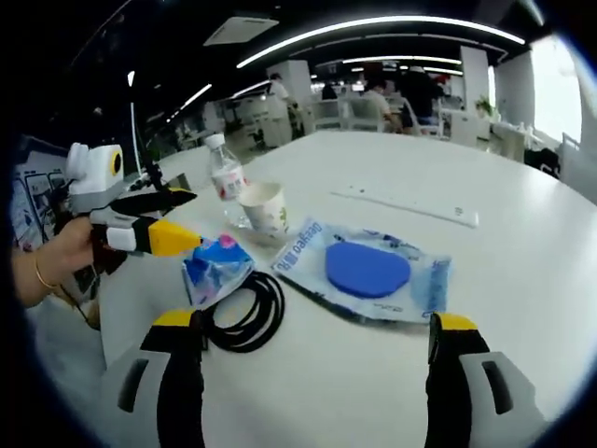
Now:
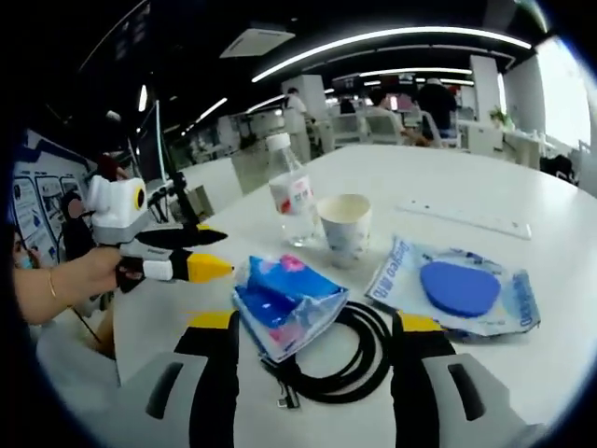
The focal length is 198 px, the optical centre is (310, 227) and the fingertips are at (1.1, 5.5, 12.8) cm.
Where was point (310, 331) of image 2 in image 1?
[220, 291]
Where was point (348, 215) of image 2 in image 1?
[259, 199]
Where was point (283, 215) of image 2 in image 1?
[223, 201]
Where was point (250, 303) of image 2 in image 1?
[191, 272]
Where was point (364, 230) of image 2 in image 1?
[273, 212]
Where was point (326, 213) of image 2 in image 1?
[244, 198]
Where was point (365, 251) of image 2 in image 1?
[282, 231]
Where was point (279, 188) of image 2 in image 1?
[217, 179]
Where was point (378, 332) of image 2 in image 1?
[275, 298]
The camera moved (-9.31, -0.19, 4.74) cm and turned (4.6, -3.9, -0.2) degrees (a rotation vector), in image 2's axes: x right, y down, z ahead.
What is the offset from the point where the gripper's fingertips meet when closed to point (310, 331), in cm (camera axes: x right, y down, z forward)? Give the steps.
Same point in image 1: (220, 291)
Lens distortion: too large to triangulate
Depth ≈ 16.0 cm
Right of the camera ≈ 0.0 cm
Down from the camera ≈ 9.3 cm
From the fingertips = (right, down, depth) - fingertips = (0.0, 9.3, 16.0) - (1.1, 5.5, 12.8) = (-1.1, 3.8, 3.2) cm
If I closed now, would that point be between the fingertips? no
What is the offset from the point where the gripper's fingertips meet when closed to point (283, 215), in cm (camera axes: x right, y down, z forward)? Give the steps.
Same point in image 1: (223, 201)
Lens distortion: too large to triangulate
Depth ≈ 29.0 cm
Right of the camera ≈ -4.1 cm
Down from the camera ≈ -1.8 cm
From the fingertips = (right, down, depth) - fingertips = (-4.1, -1.8, 29.0) - (1.1, 5.5, 12.8) = (-5.2, -7.3, 16.2) cm
If I closed now, would that point be between the fingertips? no
